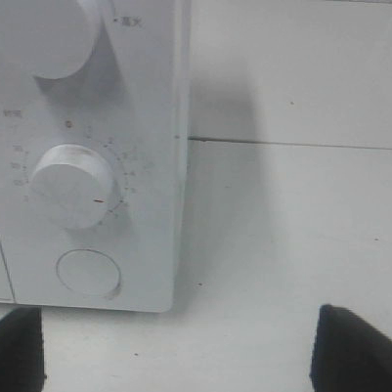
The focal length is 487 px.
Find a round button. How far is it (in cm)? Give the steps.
Location: (89, 273)
Opposite edges: (57, 269), (120, 276)
Size in the image = sqrt((120 - 57)**2 + (276 - 269)**2) = 63 px
Actual size ~ 3.6 cm
Distance = focal length * actual size / size in the image = 487 * 3.6 / 63 = 27.8 cm
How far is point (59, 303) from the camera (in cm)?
28.8
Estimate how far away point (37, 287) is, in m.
0.282
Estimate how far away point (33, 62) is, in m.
0.185
